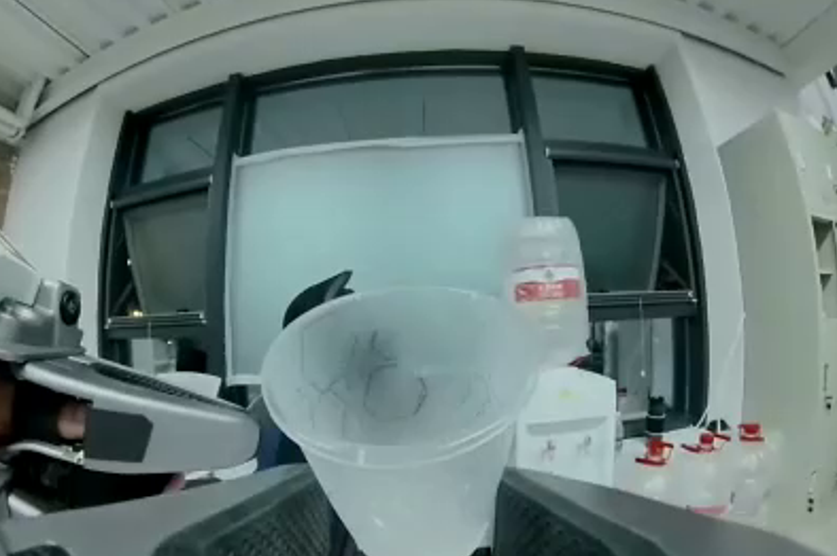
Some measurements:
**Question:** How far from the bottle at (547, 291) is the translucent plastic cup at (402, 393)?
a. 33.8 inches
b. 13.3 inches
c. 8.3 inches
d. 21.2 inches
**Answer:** a.

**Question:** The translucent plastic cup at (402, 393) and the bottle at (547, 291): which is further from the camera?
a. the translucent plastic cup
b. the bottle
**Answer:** b.

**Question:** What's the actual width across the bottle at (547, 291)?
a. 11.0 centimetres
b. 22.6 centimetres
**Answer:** b.

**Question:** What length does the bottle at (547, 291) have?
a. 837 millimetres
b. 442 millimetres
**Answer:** b.

